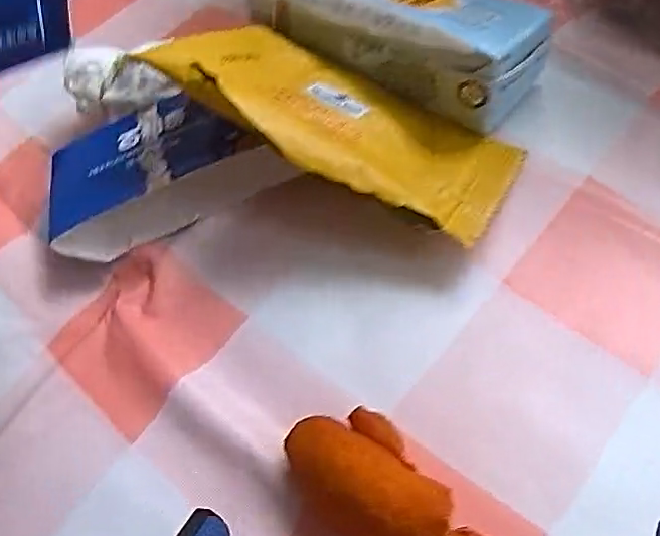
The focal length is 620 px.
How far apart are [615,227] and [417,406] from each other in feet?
0.30

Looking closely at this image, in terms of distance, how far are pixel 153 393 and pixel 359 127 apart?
0.360 ft

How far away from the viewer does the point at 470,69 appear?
199mm

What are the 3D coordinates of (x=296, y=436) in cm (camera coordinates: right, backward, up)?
(-0.9, -15.5, -4.3)

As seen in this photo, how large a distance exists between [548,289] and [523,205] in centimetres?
3.4

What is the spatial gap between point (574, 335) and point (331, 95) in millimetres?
119

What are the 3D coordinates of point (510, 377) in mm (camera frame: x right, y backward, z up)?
(52, -171, -31)

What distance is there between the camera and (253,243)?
21.0 cm

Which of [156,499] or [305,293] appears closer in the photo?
[156,499]

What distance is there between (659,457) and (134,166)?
0.634 feet

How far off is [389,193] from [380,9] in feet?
0.26

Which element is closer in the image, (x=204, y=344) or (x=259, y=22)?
(x=204, y=344)

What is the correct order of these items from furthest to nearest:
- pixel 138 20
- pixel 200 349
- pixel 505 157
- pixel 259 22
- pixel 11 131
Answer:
pixel 138 20, pixel 11 131, pixel 259 22, pixel 505 157, pixel 200 349

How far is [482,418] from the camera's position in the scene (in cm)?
16.5

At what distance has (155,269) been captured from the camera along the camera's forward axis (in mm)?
210

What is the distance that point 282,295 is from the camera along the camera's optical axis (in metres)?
0.20

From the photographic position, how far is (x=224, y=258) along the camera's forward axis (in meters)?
0.21

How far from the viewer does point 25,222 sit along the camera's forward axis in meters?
0.24

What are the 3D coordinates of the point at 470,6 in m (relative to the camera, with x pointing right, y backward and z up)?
(0.048, -0.215, 0.100)

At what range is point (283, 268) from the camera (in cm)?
20.3

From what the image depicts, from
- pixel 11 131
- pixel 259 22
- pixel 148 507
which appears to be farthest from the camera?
pixel 11 131

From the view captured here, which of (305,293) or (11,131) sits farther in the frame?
(11,131)

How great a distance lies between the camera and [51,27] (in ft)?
0.41
